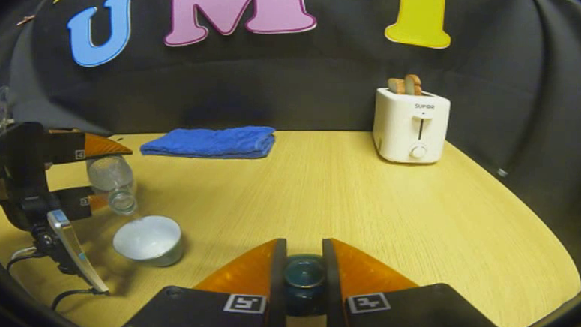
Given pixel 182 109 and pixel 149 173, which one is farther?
pixel 182 109

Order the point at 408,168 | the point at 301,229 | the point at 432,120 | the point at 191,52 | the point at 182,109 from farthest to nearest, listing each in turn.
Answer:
the point at 182,109 > the point at 191,52 > the point at 408,168 > the point at 432,120 > the point at 301,229

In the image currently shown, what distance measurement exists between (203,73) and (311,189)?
1.518 ft

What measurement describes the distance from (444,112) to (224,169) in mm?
462

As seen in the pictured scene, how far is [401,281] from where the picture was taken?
0.087 m

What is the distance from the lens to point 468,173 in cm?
39.1

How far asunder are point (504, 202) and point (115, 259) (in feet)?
1.960

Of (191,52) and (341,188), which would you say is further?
(191,52)

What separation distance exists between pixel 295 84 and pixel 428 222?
0.486 metres

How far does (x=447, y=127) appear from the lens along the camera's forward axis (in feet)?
1.990

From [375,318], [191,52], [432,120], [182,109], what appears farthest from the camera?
[182,109]

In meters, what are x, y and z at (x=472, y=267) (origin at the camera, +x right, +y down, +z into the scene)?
(0.203, 0.137, 0.189)

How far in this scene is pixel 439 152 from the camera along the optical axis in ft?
1.418

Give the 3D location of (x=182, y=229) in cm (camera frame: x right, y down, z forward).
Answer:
(-15.4, 10.6, 30.6)

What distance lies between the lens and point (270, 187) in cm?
41.6

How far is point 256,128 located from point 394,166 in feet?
1.300

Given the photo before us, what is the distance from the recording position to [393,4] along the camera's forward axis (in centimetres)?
41.3

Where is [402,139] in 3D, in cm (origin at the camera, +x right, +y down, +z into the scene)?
(21.8, -5.3, 43.1)

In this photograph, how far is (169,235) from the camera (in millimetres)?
242

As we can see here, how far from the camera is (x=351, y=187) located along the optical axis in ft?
1.306

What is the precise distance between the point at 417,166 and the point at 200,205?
423mm

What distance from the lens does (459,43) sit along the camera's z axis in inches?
17.25

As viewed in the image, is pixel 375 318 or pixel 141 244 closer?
pixel 375 318
